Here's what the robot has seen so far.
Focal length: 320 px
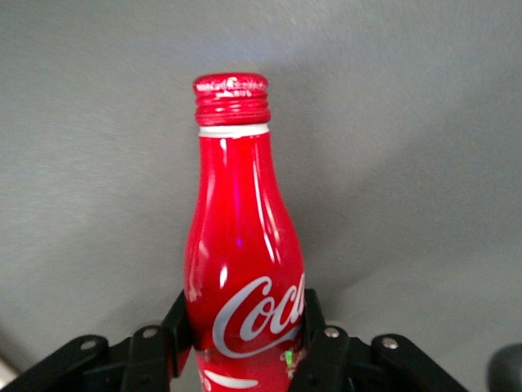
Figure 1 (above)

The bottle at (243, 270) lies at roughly eleven centimetres from the camera.
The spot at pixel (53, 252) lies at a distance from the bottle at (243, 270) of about twelve centimetres.
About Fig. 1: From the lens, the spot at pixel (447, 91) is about fifteen centimetres away.
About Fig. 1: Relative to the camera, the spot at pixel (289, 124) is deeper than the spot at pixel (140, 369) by seven centimetres.
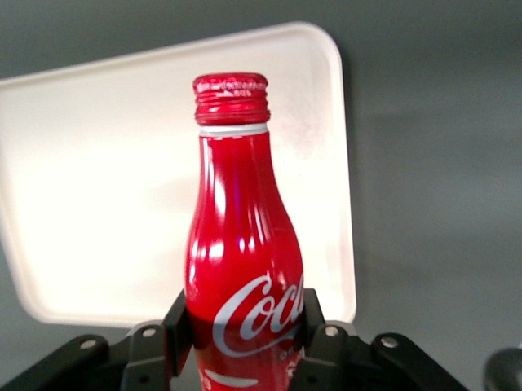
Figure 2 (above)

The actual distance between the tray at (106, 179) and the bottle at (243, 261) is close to twenty-five centimetres.
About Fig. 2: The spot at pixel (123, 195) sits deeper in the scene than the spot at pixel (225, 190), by twenty centimetres.
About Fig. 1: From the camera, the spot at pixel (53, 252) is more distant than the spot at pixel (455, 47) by two centimetres.
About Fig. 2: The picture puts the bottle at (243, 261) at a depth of eleven centimetres.
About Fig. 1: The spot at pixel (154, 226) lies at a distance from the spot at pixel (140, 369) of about nine centimetres.
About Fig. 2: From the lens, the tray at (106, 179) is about thirty-one centimetres away.
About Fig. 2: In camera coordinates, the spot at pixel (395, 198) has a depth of twenty-five centimetres.
